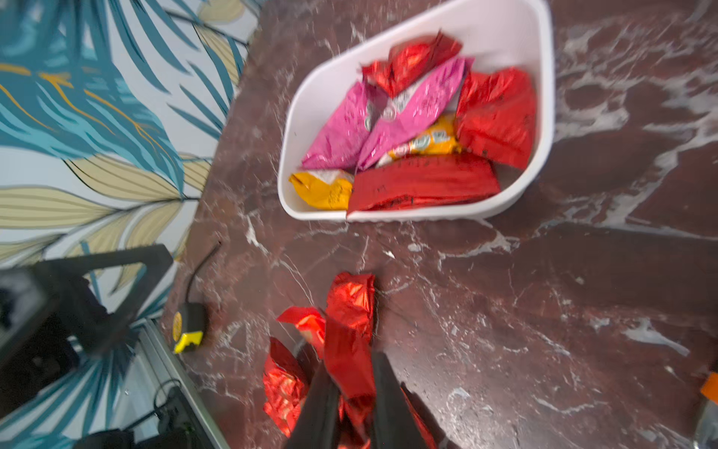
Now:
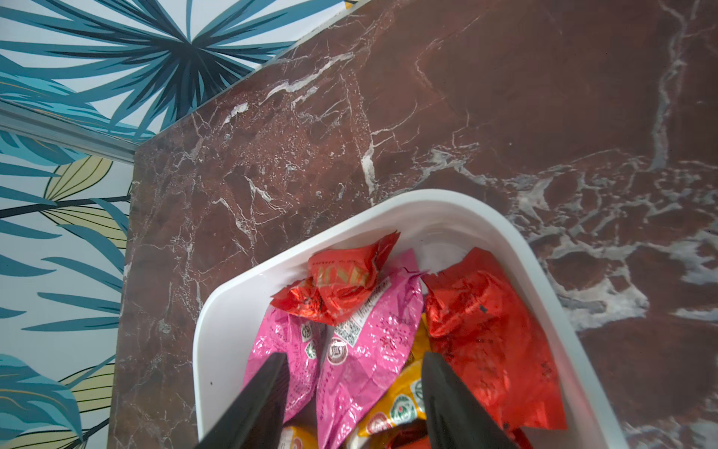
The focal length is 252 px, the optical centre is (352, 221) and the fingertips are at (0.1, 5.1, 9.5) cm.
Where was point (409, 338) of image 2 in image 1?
[442, 101]
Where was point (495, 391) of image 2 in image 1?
[487, 121]
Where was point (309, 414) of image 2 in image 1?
[352, 163]
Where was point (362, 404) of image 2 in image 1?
[395, 139]
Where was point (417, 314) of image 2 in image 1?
[453, 87]
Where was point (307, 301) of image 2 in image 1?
[382, 69]
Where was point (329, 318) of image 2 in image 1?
[391, 89]
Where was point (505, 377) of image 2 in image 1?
[497, 115]
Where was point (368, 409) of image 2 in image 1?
[398, 143]
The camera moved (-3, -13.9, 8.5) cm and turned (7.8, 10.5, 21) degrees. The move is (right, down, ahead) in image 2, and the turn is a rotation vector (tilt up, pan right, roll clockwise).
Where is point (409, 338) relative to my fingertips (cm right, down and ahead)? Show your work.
Same point in image 1: (442, 101)
Lens distortion: small, but non-square pixels can throw off triangulation
Depth ≈ 14.4 cm
Right of the camera ≈ 3.3 cm
Down from the camera ≈ 6.3 cm
From the fingertips = (right, down, depth) − fingertips = (3.3, 6.3, 14.4) − (0.1, 5.1, 9.5) = (3.2, 1.2, 4.9) cm
Between the fingers? no
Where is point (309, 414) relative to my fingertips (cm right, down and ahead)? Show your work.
Same point in image 1: (352, 163)
Lens distortion: small, but non-square pixels can throw off triangulation
Depth ≈ 19.6 cm
Right of the camera ≈ -3.4 cm
Down from the camera ≈ 14.0 cm
From the fingertips = (right, down, depth) − fingertips = (-3.4, 14.0, 19.6) − (0.1, 5.1, 9.5) = (-3.5, 8.9, 10.1) cm
Between the fingers? no
